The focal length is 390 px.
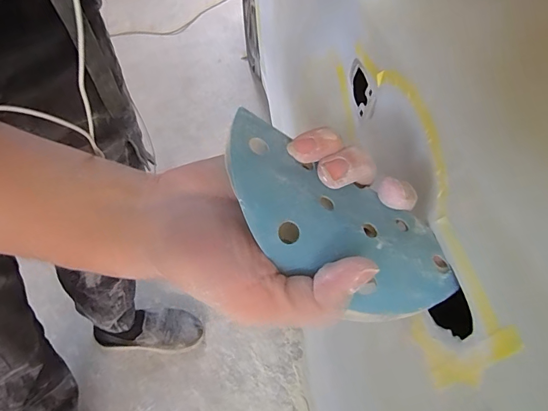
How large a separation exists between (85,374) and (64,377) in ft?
0.578

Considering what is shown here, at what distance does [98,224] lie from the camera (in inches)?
7.81

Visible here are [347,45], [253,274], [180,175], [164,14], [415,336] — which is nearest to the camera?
[253,274]

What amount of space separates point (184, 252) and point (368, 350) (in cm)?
17.5

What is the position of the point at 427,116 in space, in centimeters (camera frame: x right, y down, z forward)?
(8.8, -5.1, 22.3)

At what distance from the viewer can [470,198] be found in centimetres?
18.9

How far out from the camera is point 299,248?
0.178m

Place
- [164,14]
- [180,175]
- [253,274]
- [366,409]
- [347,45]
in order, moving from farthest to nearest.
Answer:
[164,14]
[366,409]
[347,45]
[180,175]
[253,274]

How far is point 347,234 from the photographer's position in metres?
0.188

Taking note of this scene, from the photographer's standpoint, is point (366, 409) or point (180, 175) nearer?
point (180, 175)

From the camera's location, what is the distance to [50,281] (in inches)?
39.02

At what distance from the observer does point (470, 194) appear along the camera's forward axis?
0.620 ft

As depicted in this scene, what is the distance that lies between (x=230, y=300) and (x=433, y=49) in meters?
0.184

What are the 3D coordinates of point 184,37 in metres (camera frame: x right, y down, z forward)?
(-0.390, -0.734, 1.695)

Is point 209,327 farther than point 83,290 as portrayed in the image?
Yes

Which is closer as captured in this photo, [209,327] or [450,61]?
[450,61]

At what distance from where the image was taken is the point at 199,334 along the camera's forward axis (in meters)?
0.949

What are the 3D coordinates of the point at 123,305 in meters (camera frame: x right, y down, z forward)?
(-0.329, 0.220, 0.850)

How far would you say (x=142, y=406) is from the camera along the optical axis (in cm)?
88.9

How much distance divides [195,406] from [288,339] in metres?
0.263

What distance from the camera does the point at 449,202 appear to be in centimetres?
20.3

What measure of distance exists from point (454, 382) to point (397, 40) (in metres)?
0.207

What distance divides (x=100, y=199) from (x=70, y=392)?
0.785m
